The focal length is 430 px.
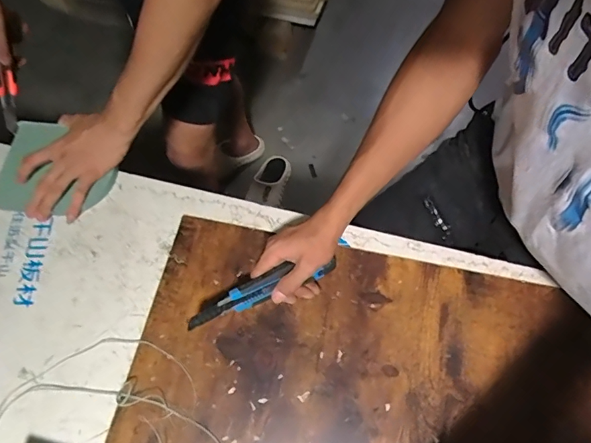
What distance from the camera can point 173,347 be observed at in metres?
0.55

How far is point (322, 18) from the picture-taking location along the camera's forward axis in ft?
6.02

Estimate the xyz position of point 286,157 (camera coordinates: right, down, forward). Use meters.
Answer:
(-0.034, -0.240, 1.613)

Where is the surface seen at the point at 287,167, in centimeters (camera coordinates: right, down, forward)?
(-3.0, -19.8, 157.3)

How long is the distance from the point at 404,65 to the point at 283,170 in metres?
1.11

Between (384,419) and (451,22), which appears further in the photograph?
(384,419)

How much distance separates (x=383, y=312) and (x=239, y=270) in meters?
0.20

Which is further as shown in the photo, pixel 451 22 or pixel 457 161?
pixel 457 161

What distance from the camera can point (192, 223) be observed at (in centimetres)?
61.4

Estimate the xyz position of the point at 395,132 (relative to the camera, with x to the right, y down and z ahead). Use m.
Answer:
(0.113, -0.100, 0.486)

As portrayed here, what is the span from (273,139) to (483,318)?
1226mm

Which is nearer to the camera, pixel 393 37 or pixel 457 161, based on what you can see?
pixel 457 161

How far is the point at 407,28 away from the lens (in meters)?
1.96

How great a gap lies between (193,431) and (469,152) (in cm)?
49.4

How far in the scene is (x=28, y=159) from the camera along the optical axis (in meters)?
0.61

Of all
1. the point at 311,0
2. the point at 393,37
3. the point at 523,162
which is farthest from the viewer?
the point at 393,37

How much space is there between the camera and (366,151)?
1.643 feet

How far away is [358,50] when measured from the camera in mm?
1883

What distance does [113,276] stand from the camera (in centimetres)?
59.2

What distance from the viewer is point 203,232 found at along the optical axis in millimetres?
610

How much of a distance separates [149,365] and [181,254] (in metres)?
0.15

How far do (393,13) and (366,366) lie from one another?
1.82 metres

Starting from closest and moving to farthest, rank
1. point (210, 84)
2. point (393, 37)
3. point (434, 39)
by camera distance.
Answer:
point (434, 39)
point (210, 84)
point (393, 37)
